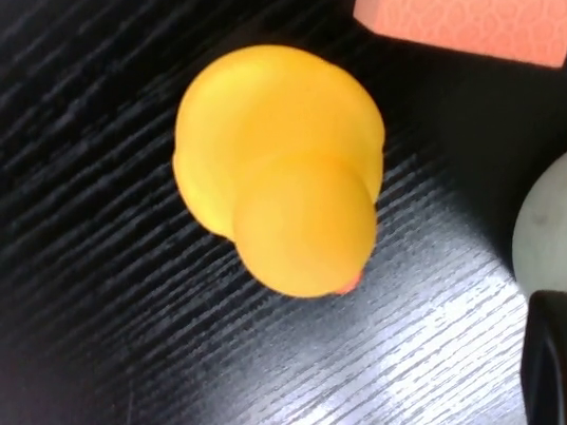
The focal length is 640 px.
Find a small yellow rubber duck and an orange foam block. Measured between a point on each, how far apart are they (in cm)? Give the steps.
Small yellow rubber duck: at (280, 132), depth ≈ 12.0 cm
Orange foam block: at (526, 8), depth ≈ 10.7 cm
Gap in the image plane ≈ 4.6 cm
Depth gap = 12.0 − 10.7 = 1.3 cm
Total distance = √(gap in the image plane² + depth gap²) = √(4.6² + 1.3²) = 4.8 cm
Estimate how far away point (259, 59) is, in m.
0.123
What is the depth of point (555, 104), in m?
0.151
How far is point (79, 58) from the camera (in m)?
0.135
